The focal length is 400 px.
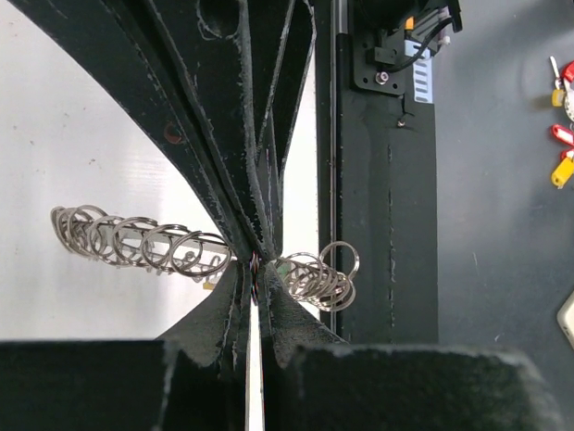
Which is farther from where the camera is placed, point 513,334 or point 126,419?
point 513,334

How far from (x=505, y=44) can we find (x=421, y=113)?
0.609 ft

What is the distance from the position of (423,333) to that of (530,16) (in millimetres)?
461

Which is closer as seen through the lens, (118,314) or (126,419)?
(126,419)

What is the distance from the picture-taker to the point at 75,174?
1.054ft

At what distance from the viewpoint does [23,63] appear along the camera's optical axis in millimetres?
311

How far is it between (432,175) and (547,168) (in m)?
0.206

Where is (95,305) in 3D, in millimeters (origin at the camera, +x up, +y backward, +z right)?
(-74, -321, -159)

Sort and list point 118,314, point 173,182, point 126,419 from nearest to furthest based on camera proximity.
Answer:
1. point 126,419
2. point 118,314
3. point 173,182

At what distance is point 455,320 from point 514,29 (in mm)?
396

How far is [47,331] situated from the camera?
30.4cm

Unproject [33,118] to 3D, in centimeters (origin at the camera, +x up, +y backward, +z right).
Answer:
(7.9, -31.1, -20.5)

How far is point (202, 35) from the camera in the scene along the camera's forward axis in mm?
81

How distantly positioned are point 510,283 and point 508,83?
0.261 metres

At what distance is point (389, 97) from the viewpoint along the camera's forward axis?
1.522ft

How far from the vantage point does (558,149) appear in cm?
58.2

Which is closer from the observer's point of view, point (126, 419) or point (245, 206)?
point (126, 419)

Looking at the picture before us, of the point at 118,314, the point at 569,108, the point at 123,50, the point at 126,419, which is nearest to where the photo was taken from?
the point at 126,419

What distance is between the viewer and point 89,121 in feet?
1.079

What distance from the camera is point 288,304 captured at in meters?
0.100

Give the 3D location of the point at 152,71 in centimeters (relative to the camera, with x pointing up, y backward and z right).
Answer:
(3.2, -8.9, -3.0)

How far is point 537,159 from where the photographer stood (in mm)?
563

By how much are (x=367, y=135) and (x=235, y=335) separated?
15.60 inches
